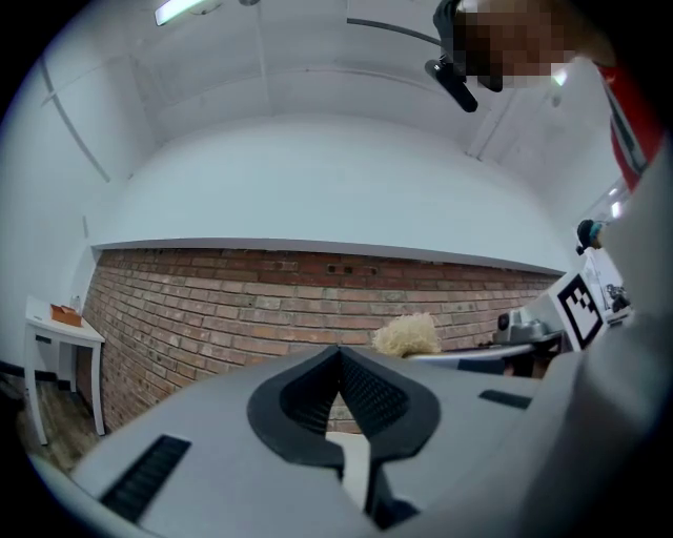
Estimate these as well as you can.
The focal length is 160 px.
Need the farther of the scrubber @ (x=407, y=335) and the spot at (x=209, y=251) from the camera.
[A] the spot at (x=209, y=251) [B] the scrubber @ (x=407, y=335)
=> A
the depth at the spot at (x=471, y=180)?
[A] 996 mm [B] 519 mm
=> A
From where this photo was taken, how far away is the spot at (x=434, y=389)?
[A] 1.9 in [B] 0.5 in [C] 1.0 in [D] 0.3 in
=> A
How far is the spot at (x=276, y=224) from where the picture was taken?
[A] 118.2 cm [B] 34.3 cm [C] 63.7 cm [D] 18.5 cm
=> C
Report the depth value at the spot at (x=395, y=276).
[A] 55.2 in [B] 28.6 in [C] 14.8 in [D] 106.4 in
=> B
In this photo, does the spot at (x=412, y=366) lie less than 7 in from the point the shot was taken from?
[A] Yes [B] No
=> A
